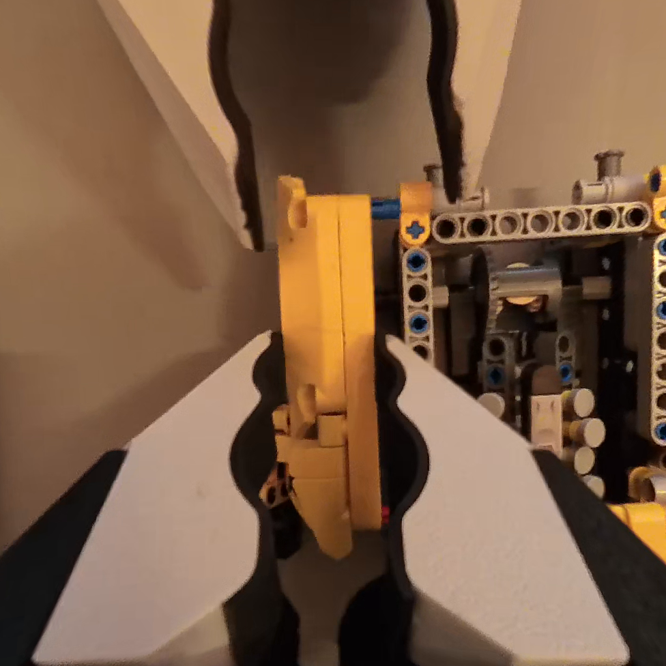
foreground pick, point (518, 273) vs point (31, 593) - Point (31, 593)
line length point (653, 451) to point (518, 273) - 63 mm
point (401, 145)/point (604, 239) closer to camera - Point (604, 239)
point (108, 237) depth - 191 mm
